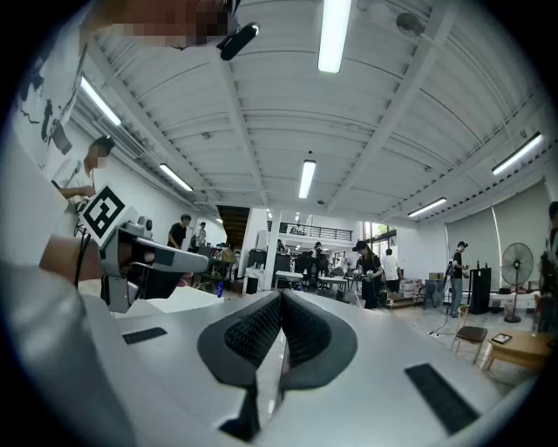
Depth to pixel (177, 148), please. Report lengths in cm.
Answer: The camera sees pixel (177, 148) at a depth of 232.4cm.
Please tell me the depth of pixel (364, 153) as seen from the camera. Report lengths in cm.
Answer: The depth of pixel (364, 153) is 184.9cm.
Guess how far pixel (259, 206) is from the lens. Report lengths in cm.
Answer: Looking through the camera, pixel (259, 206) is about 454.6cm away.
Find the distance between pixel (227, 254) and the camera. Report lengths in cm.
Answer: Looking through the camera, pixel (227, 254) is about 416.6cm away.
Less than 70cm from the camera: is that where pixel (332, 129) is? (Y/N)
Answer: N
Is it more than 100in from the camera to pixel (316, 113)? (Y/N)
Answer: N
